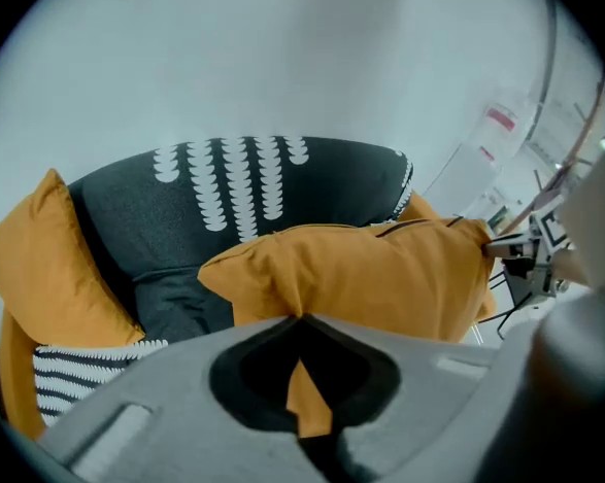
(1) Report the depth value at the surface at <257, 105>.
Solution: Looks like 23.5 centimeters.
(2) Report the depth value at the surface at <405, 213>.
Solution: Looks like 55.8 centimeters.
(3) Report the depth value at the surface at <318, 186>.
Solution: Looks like 36.6 centimeters.
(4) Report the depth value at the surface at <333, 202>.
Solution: Looks like 41.5 centimeters.
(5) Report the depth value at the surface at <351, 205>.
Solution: Looks like 45.3 centimeters.
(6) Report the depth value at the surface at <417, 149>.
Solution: Looks like 49.7 centimeters.
